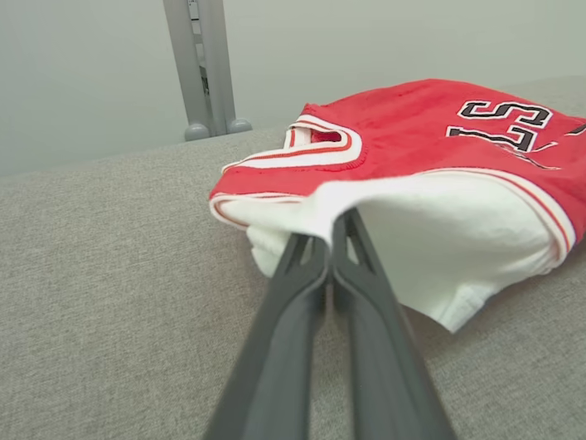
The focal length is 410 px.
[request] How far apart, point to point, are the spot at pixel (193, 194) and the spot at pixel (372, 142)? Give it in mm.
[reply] 131
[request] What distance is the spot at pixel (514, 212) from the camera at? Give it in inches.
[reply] 5.5
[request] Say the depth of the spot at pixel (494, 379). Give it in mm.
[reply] 176
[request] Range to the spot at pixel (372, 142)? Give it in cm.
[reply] 28.0
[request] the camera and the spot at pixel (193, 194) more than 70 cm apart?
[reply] no
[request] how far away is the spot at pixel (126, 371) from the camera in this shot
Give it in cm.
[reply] 18.6
